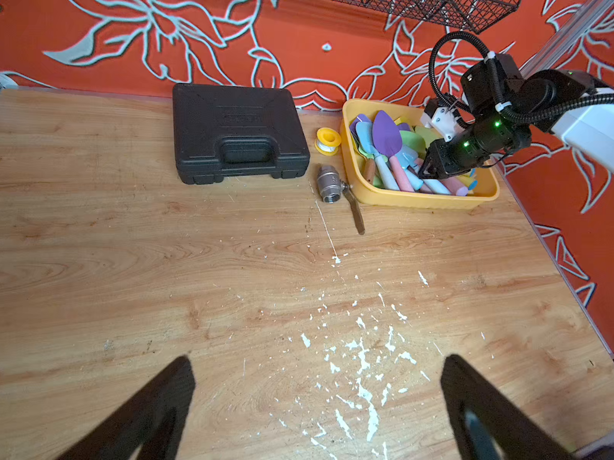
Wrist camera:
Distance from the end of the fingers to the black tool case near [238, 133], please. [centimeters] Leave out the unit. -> 44.5
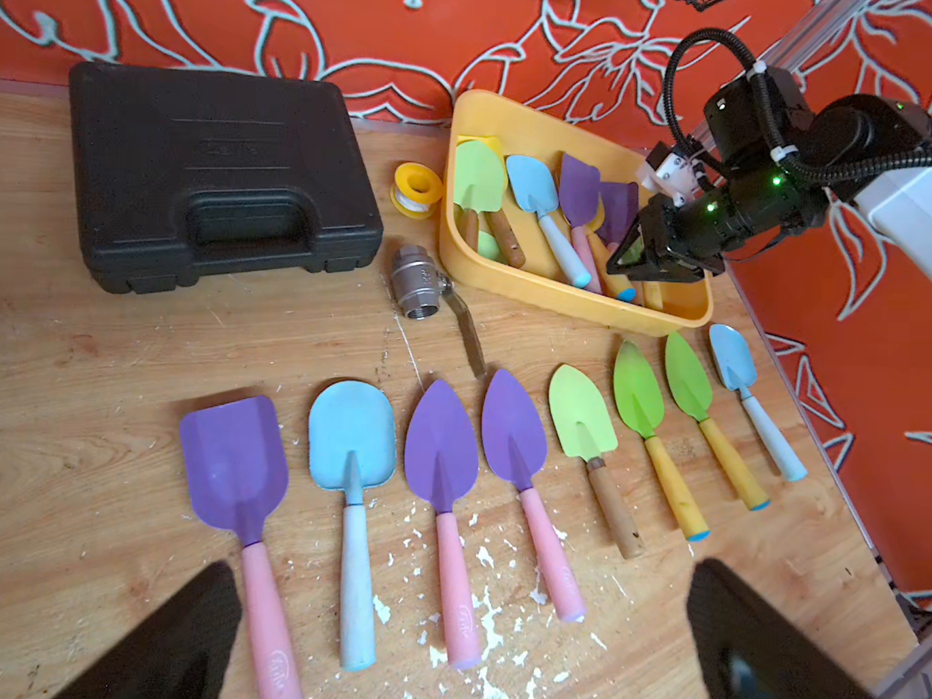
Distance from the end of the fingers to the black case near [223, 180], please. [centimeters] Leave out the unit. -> 39.3
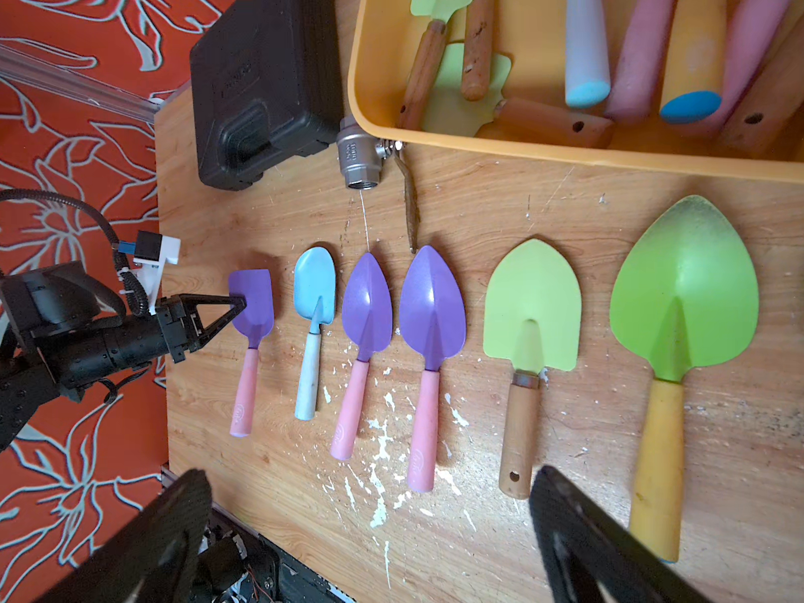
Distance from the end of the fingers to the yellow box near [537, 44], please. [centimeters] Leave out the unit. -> 31.9
